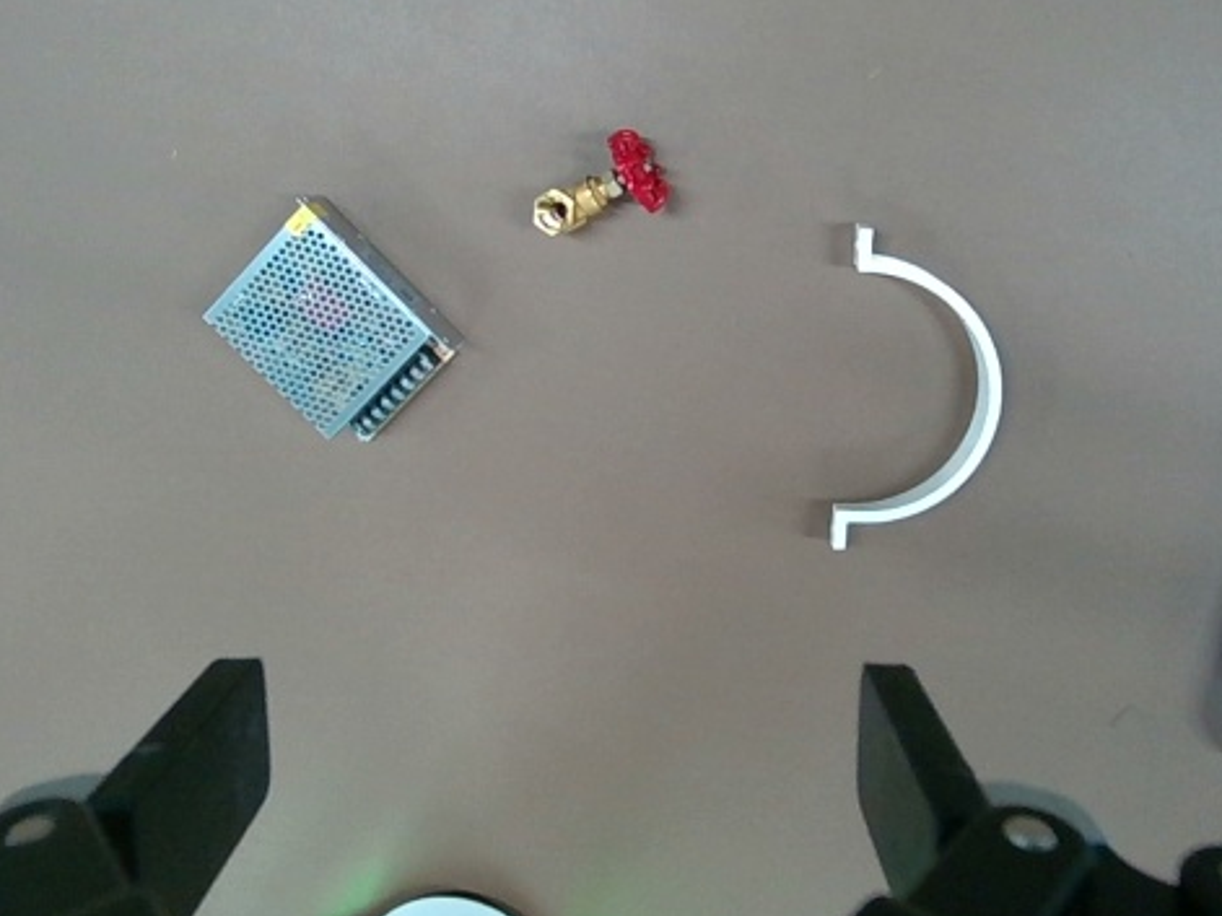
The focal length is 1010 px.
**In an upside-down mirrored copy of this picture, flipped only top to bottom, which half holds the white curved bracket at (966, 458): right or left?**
right

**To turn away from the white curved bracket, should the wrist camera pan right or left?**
left

